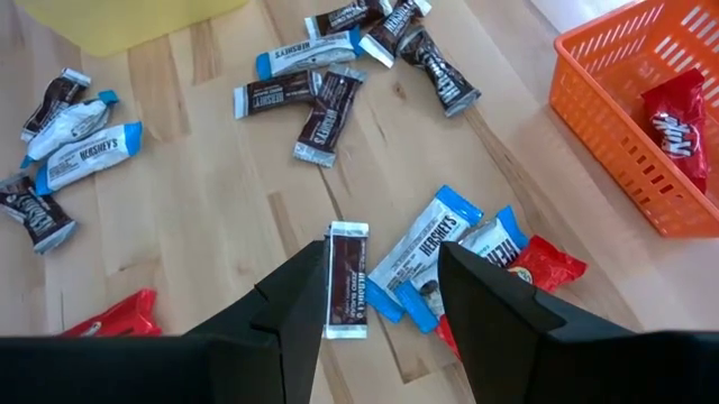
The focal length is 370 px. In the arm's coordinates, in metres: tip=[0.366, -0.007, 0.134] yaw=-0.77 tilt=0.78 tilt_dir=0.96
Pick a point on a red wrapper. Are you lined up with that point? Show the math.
Red wrapper: pixel (675, 100)
Spot straight below the gripper: (406, 311)
Offset right in the image ~ 0.184 m
Offset up in the image ~ 0.130 m
Image right, in the arm's axes = (cos(yaw), sin(yaw)) = (cos(-0.77), sin(-0.77)) = (0.718, -0.696)
Image up, in the arm's axes = (-sin(yaw), cos(yaw)) = (0.696, 0.718)
Move = offset right * image right + offset up * image up = 0.184 * (0.718, -0.696) + 0.130 * (0.696, 0.718) = (0.223, -0.035) m
New position = tip + move = (0.366, -0.007) + (0.223, -0.035) = (0.589, -0.042) m
Distance to move = sqrt(0.223**2 + (-0.035)**2) = 0.226 m
Lined up (within 0.02 m)? 0.226 >= 0.02, so no
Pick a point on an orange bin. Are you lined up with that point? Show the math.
Orange bin: pixel (653, 39)
Spot straight below the gripper: (406, 311)
Offset right in the image ~ 0.192 m
Offset up in the image ~ 0.191 m
Image right, in the arm's axes = (cos(yaw), sin(yaw)) = (cos(-0.77), sin(-0.77)) = (0.718, -0.696)
Image up, in the arm's axes = (-sin(yaw), cos(yaw)) = (0.696, 0.718)
Move = offset right * image right + offset up * image up = 0.192 * (0.718, -0.696) + 0.191 * (0.696, 0.718) = (0.271, 0.004) m
New position = tip + move = (0.366, -0.007) + (0.271, 0.004) = (0.637, -0.003) m
Distance to move = sqrt(0.271**2 + 0.004**2) = 0.271 m
Lined up (within 0.02 m)? 0.271 >= 0.02, so no
